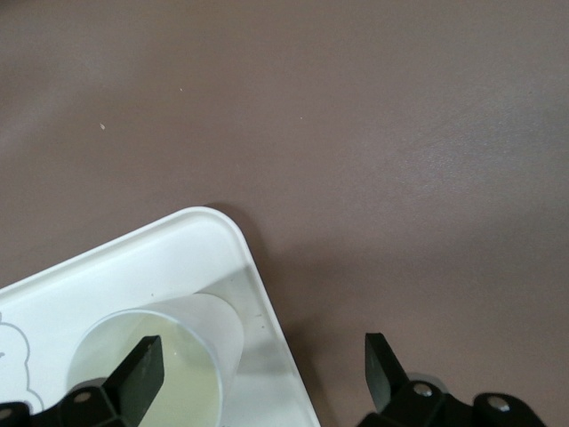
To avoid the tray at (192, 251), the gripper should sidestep right.
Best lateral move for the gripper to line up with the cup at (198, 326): left.
